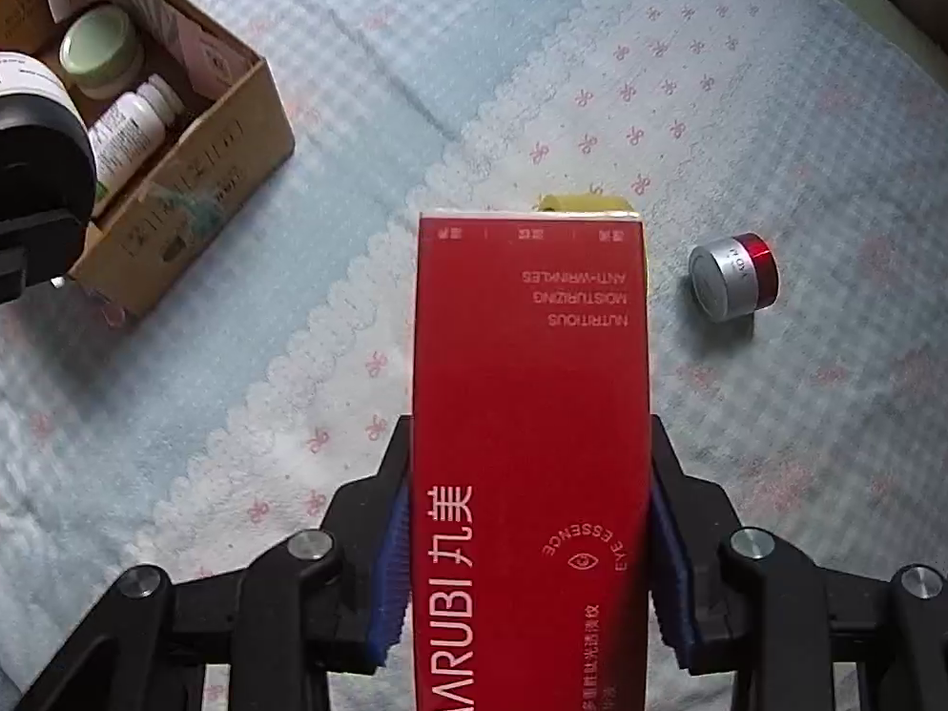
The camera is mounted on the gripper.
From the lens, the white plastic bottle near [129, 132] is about thirty-three centimetres away.
